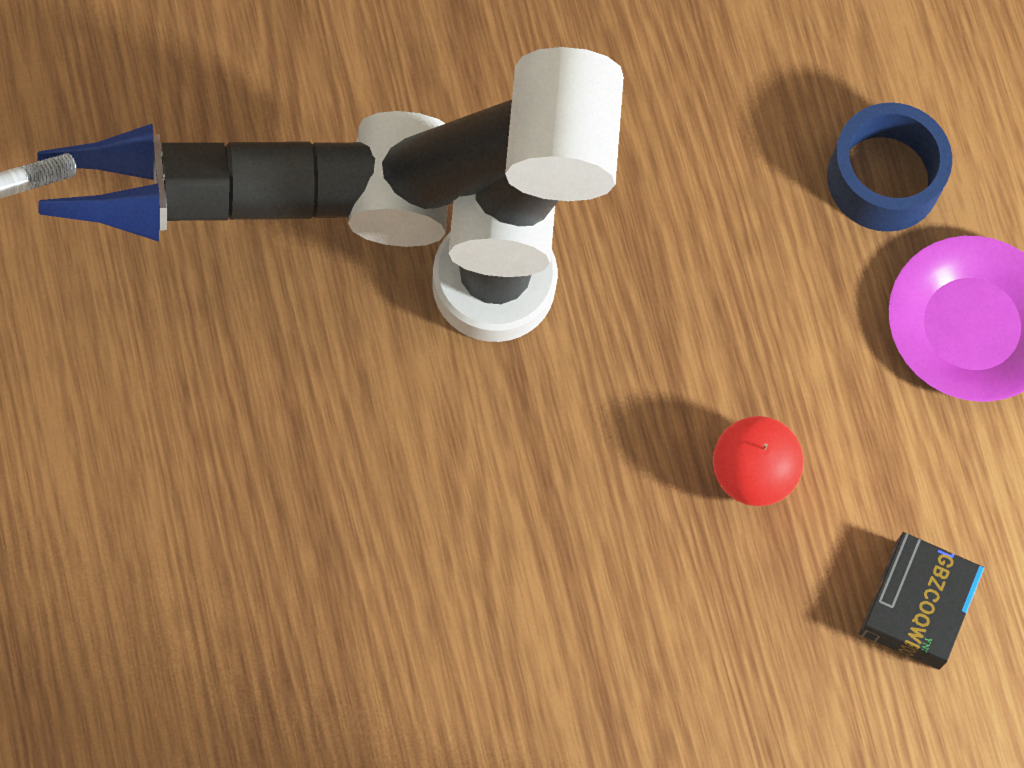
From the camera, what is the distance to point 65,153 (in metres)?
2.05

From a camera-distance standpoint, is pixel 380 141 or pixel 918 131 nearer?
pixel 380 141

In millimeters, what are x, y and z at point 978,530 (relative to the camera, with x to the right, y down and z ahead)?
(377, 118, 2104)

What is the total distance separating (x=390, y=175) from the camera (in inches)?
79.60

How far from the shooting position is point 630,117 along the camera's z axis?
220.5cm

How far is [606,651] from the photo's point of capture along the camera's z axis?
6.743 feet

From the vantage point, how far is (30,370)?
210.4cm

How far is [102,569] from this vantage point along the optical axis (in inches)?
80.89

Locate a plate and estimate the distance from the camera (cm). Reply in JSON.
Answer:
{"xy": [963, 317], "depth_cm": 215.8}

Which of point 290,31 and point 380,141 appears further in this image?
point 290,31

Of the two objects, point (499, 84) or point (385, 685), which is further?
point (499, 84)

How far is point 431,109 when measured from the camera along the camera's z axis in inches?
86.51

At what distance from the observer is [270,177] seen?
202.2 cm

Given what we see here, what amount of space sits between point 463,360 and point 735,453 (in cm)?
24.0

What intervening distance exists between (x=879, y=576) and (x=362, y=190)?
515mm

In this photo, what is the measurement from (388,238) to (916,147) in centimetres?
46.5

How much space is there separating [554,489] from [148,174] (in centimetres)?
41.0

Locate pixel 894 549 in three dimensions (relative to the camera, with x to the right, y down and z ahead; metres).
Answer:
(0.305, 0.132, 2.077)
